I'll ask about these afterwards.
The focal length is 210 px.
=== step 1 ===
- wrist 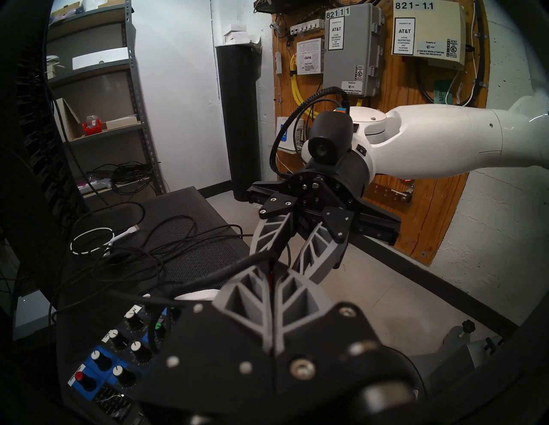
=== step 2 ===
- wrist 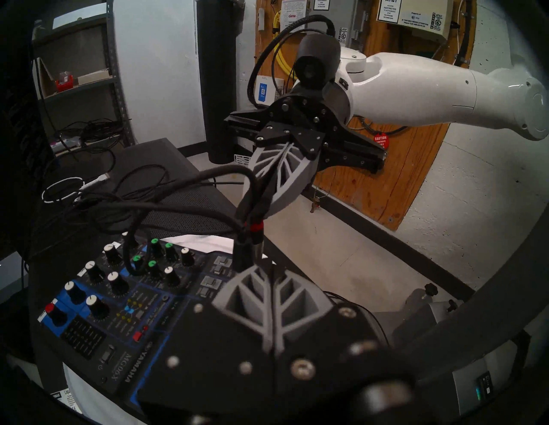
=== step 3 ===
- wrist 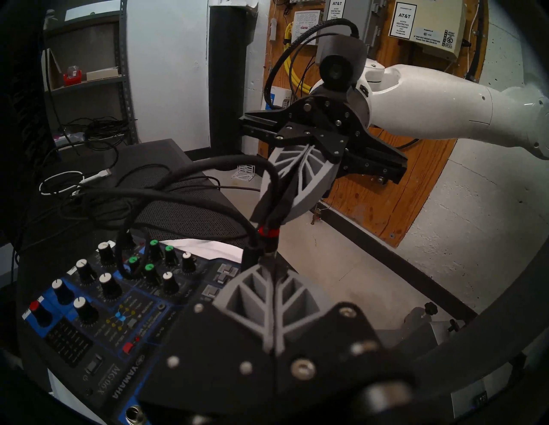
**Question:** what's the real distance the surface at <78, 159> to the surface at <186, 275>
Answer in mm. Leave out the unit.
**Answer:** 478

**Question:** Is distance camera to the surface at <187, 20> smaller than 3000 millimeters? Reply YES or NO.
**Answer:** YES

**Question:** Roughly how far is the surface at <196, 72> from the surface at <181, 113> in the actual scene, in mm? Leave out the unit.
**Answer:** 346

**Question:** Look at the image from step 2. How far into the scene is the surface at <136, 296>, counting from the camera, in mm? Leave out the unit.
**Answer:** 162

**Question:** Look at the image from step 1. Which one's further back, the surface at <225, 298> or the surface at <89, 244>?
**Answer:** surface at <89, 244>

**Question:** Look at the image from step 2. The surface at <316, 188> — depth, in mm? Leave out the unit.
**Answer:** 1371

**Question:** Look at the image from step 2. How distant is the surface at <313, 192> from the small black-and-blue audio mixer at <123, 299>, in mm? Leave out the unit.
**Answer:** 1331

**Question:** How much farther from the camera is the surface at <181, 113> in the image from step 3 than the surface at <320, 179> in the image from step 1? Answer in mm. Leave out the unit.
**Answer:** 1413

